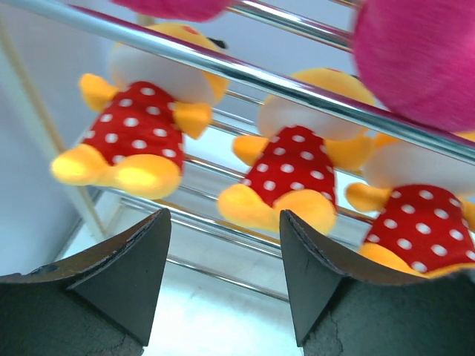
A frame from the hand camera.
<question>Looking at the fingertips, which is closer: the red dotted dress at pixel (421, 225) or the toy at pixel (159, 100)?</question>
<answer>The toy</answer>
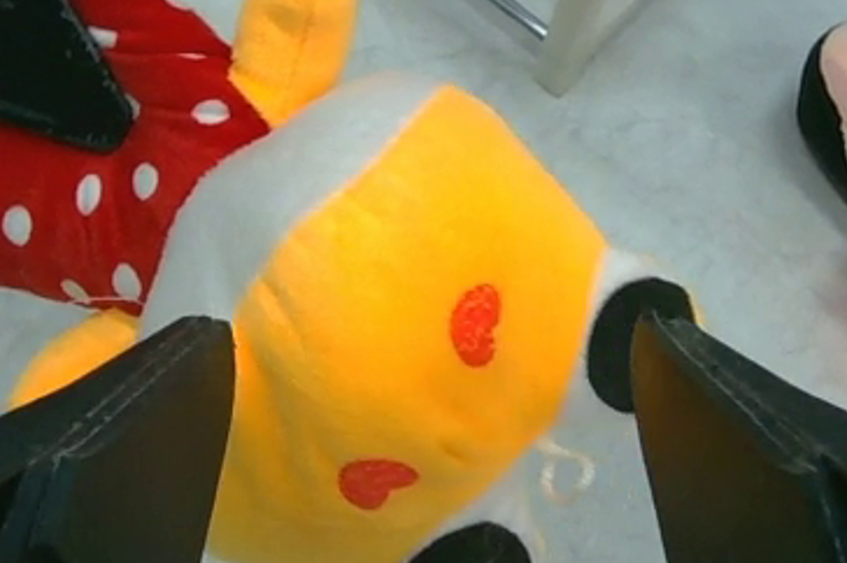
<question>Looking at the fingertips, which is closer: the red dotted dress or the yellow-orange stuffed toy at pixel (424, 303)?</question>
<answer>The yellow-orange stuffed toy</answer>
